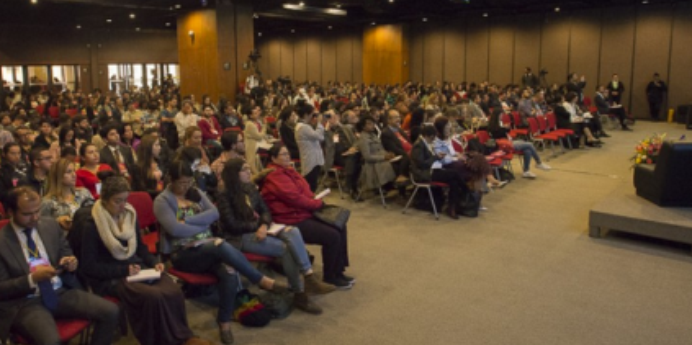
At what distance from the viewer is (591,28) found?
1970 centimetres

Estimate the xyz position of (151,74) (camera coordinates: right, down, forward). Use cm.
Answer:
(-990, -498, 2610)

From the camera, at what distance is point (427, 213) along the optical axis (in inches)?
283

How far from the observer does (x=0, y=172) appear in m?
5.03

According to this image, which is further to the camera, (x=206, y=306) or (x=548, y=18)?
(x=548, y=18)

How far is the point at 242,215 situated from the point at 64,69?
73.5ft

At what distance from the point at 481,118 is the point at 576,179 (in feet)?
10.5

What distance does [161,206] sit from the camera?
12.8 feet

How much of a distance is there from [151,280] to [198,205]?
0.81 m

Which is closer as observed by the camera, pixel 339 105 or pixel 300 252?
pixel 300 252

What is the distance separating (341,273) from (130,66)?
929 inches

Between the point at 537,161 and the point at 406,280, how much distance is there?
5.62m

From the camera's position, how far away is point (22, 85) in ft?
69.0

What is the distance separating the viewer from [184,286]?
4446 millimetres

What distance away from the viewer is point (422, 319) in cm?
421

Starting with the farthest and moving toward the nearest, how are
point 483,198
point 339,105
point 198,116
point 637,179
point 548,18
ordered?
point 548,18 > point 339,105 > point 198,116 > point 483,198 > point 637,179

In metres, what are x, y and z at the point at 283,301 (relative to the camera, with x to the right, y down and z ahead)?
(-0.51, 1.04, 4.30)

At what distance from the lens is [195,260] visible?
12.6ft

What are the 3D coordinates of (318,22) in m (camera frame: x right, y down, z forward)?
(-1.31, -6.90, 24.10)

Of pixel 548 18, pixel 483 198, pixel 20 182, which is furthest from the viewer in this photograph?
pixel 548 18

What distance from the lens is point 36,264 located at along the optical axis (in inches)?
125

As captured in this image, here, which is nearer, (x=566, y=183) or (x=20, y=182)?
(x=20, y=182)

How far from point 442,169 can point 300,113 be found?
7.10 feet
